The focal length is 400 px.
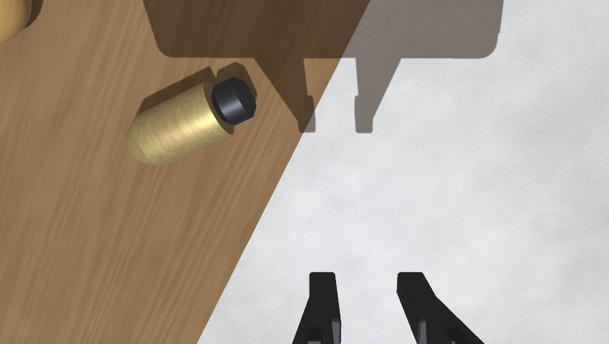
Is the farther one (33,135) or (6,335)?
(6,335)

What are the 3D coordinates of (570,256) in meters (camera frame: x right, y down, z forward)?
(0.129, 0.041, 0.192)

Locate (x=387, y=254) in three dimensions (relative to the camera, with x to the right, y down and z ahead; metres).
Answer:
(0.041, 0.041, 0.196)

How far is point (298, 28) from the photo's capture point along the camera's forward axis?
16.8cm

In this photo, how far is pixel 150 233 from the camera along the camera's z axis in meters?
0.20

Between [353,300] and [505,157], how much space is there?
10.1 centimetres

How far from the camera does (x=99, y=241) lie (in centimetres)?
20.0

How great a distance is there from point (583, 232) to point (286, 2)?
17.4cm

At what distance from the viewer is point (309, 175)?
186 mm

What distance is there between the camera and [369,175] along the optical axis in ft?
0.61

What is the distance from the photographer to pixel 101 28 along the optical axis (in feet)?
0.56

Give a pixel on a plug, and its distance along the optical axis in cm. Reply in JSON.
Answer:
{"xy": [189, 121], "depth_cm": 15.6}

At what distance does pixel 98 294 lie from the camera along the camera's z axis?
20.8cm

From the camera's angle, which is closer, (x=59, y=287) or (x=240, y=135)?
(x=240, y=135)

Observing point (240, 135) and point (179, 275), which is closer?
point (240, 135)

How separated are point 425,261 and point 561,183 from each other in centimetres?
7.2

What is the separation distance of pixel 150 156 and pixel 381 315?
13.8cm

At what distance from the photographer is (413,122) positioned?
17.7 centimetres
